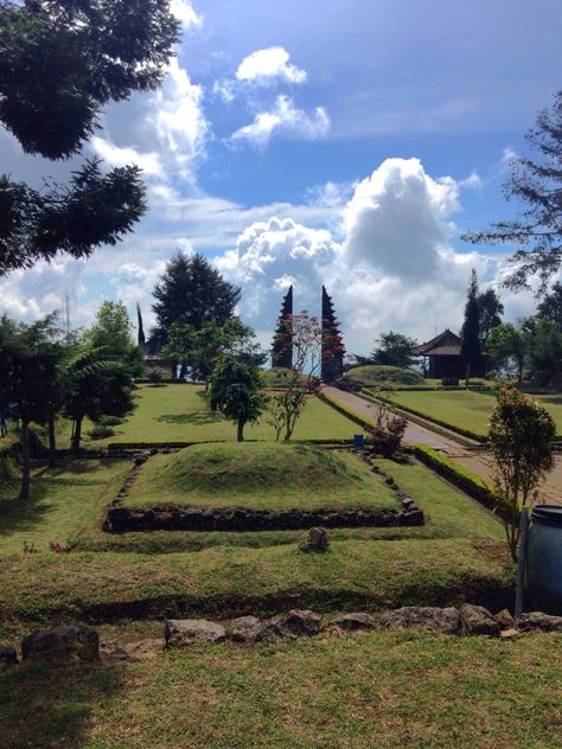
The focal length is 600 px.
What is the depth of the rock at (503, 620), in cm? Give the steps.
Edges: (502, 610), (510, 628)
Physical size ≈ 25.3 cm
Size in pixels = √((510 - 502)² + (628 - 610)²) = 20 px
Depth = focal length · physical size / size in pixels = 600 · 25.3 / 20 = 759.0 cm
